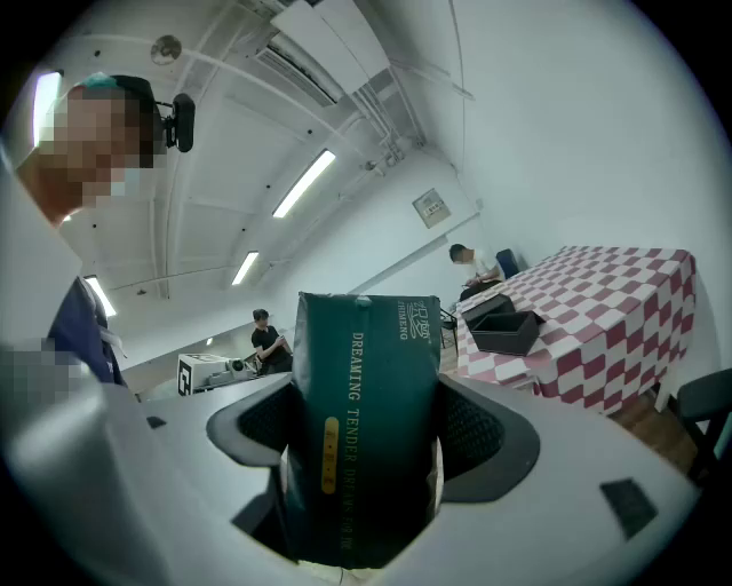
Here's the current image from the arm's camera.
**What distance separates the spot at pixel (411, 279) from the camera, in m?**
Estimated at 3.131 m.

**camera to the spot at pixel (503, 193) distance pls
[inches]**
It's about 54.0 in away.

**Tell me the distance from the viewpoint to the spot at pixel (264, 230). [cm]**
About 305.1 cm from the camera.

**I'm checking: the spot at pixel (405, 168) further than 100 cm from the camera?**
Yes

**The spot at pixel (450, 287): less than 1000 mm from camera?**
No

